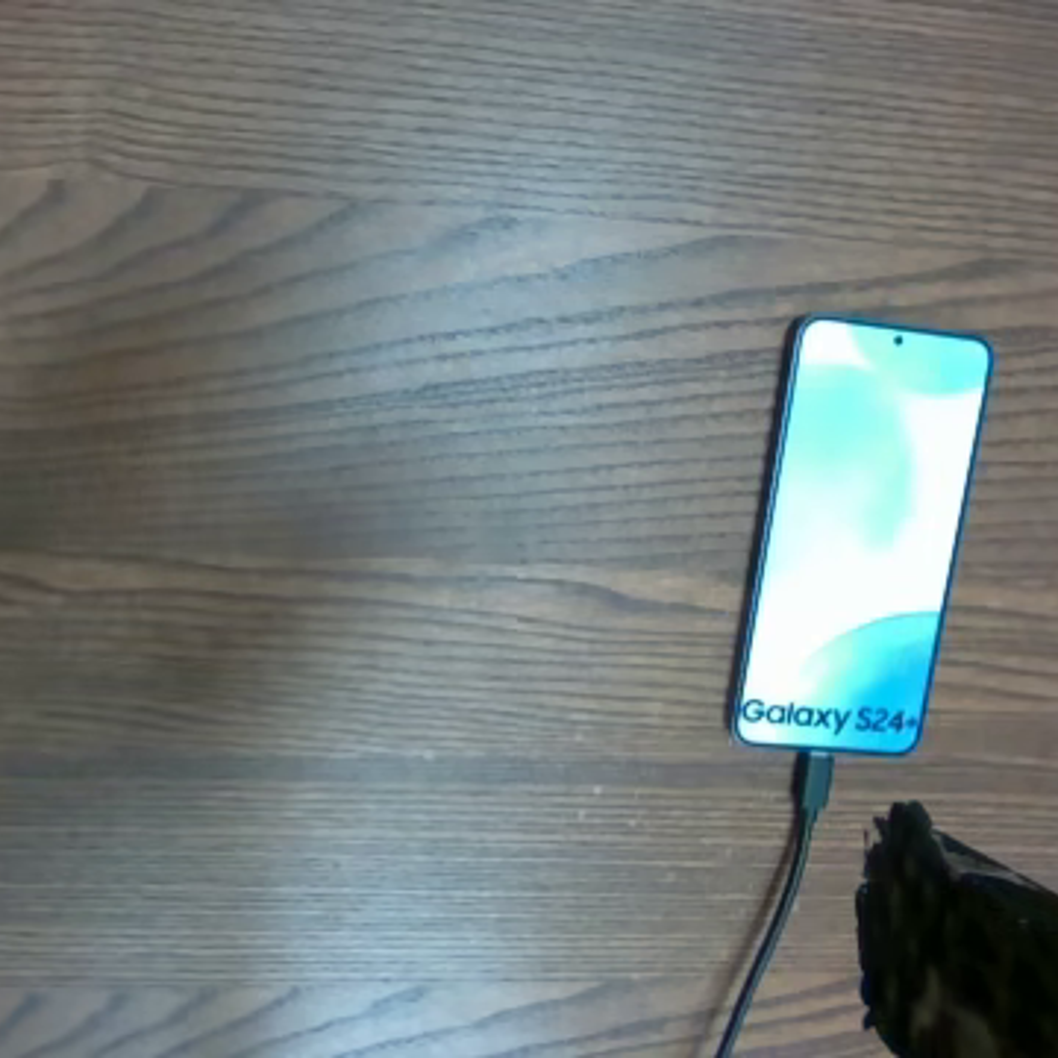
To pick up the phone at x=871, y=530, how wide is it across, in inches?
2.9 in.
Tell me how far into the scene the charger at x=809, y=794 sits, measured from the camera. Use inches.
14.2 in.
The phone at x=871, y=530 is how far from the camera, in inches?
13.6 in.
